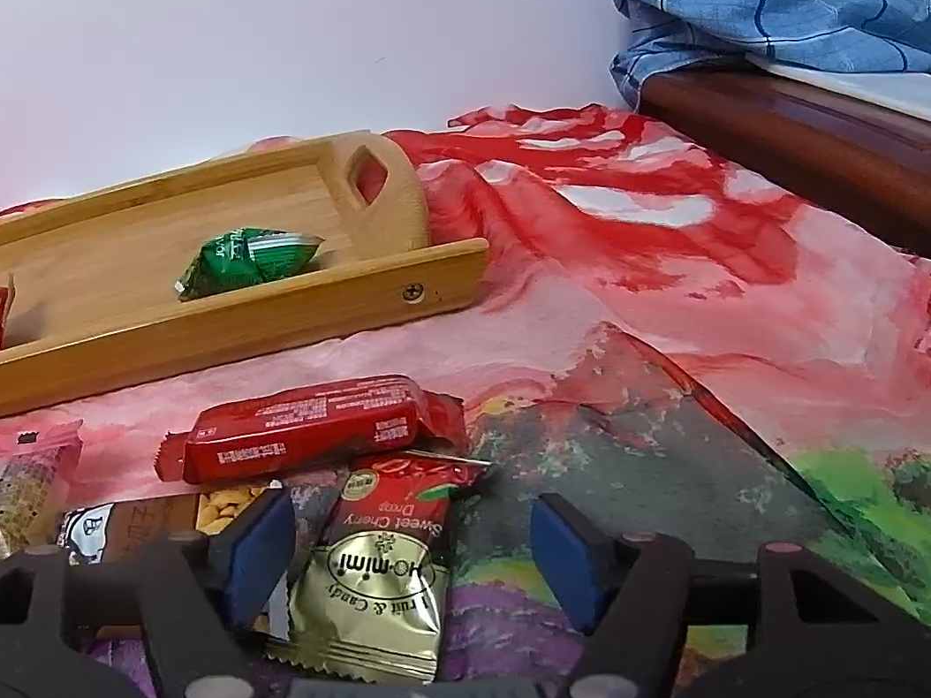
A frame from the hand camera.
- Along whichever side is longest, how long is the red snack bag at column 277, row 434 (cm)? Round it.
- The estimated length of the red snack bag at column 277, row 434 is 9 centimeters.
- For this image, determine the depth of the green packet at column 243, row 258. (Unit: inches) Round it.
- In camera coordinates, the green packet at column 243, row 258 has a depth of 10 inches.
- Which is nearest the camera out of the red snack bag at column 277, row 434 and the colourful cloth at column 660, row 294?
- Of the red snack bag at column 277, row 434 and the colourful cloth at column 660, row 294, the one in front from the camera's view is the red snack bag.
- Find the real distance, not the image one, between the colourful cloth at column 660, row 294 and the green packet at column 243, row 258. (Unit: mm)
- Straight-line distance, the colourful cloth at column 660, row 294 to the green packet at column 243, row 258: 172 millimeters.
